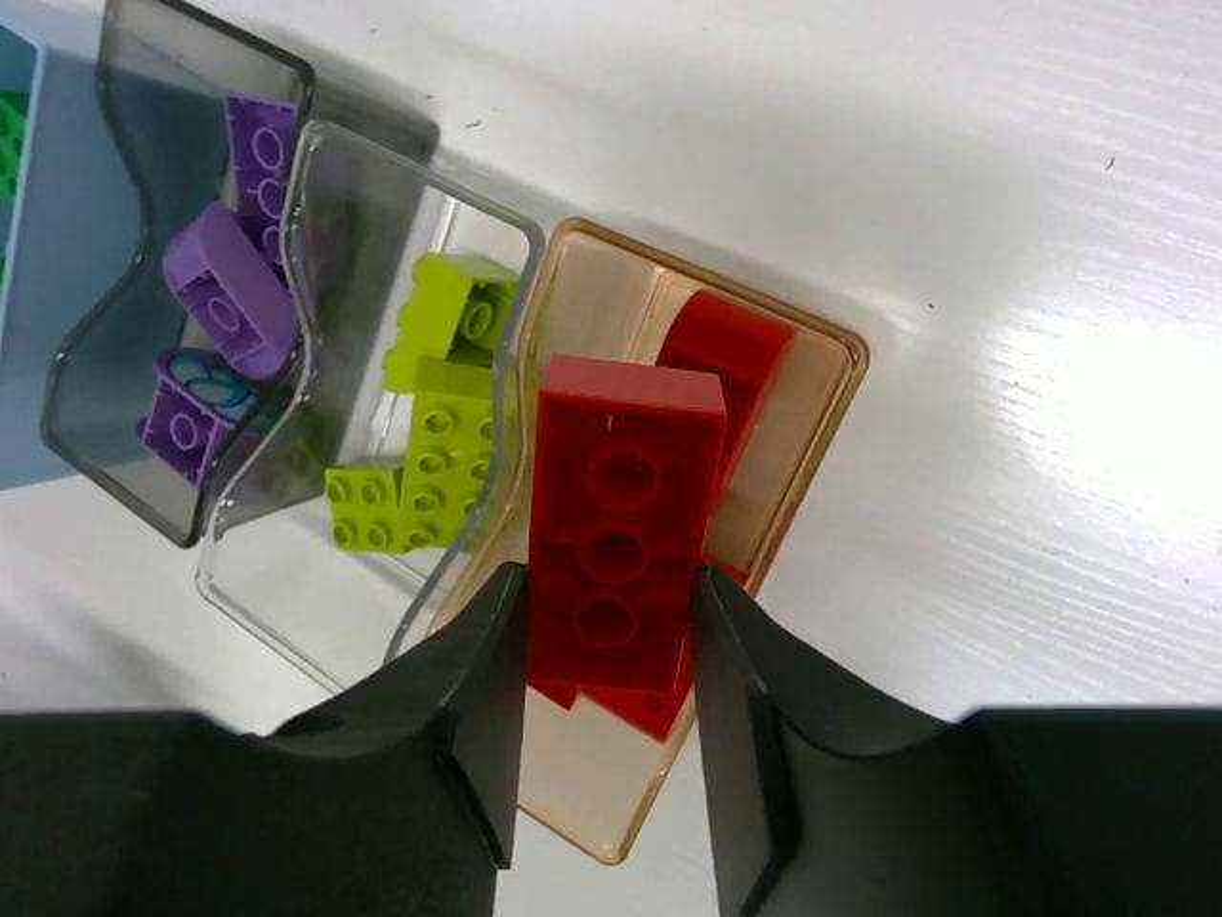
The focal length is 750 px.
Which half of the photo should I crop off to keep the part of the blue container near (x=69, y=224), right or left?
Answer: right
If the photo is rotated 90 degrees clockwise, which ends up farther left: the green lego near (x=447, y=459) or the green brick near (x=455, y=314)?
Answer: the green lego
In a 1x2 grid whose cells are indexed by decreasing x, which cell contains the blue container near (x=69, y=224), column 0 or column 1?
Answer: column 1
